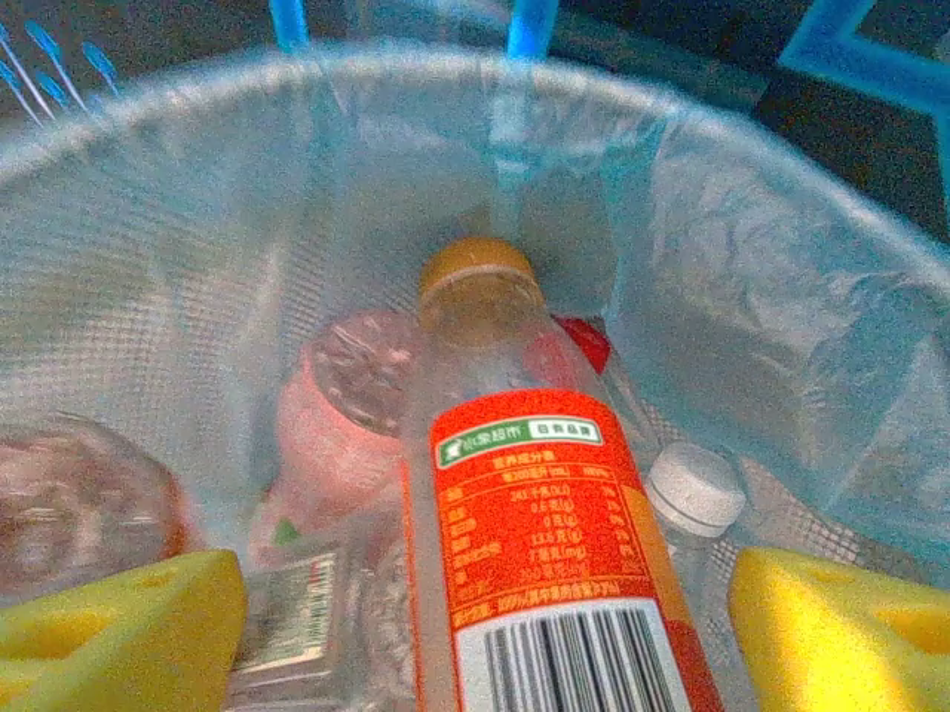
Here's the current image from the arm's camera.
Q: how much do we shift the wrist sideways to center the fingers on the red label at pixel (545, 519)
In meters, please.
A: 0.011m right
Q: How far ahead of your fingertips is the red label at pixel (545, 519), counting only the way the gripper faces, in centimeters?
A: 1.6cm
